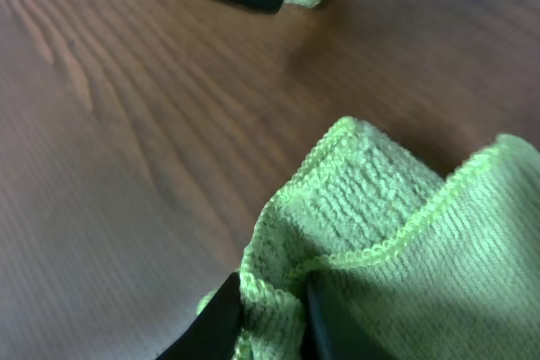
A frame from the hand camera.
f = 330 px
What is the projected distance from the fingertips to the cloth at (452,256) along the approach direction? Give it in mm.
Approximately 25 millimeters.
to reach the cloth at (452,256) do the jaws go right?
yes
